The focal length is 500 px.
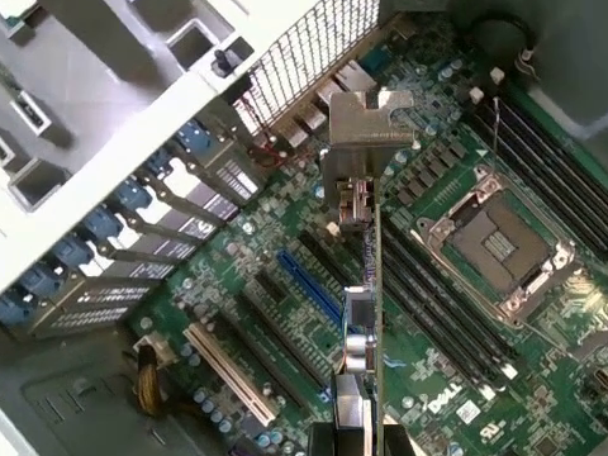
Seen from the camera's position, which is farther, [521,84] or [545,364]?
[521,84]

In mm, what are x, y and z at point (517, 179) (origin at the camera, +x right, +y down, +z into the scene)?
(151, -34, 349)

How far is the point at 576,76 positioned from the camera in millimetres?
306

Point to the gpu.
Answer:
[356,319]

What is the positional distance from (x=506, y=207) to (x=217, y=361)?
228mm

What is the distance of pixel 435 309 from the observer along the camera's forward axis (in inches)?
13.36

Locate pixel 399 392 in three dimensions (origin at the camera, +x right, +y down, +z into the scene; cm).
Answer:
(6.6, 11.3, 33.6)

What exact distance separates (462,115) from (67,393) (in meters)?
0.306

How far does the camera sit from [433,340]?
1.102 feet

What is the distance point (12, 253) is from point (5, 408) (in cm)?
6.7

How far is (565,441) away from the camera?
320mm

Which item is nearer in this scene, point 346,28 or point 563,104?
point 346,28

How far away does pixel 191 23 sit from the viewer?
14.16 inches

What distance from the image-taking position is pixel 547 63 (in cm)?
32.2

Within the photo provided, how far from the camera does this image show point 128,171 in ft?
0.703

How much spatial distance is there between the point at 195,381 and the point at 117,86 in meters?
0.237

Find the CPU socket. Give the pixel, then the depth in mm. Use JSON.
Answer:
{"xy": [503, 242], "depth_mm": 343}

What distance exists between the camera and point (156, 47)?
40.3 centimetres

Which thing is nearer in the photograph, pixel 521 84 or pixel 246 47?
pixel 246 47
